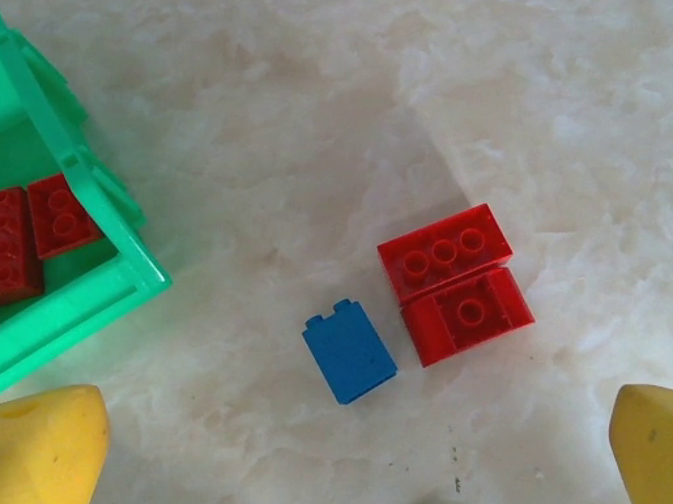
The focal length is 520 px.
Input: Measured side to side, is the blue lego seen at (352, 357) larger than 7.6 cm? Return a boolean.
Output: false
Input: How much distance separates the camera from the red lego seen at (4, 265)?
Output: about 28 cm
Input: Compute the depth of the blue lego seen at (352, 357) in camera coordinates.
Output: about 24 cm
